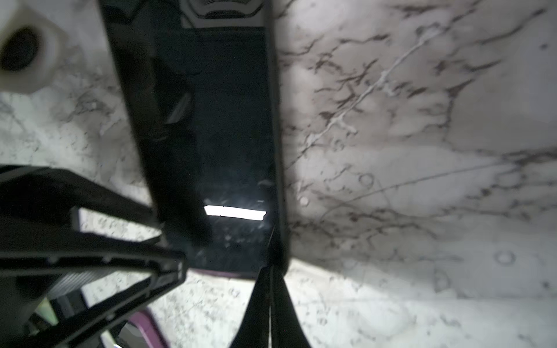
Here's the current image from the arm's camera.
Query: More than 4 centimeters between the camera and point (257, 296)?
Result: yes
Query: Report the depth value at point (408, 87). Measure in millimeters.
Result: 68 millimeters
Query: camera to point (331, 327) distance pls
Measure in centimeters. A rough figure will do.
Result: 11 centimeters
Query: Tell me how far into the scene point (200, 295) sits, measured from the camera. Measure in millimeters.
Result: 144 millimeters
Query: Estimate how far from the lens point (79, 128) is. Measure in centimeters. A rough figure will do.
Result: 15 centimeters
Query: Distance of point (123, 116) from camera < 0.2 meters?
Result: yes
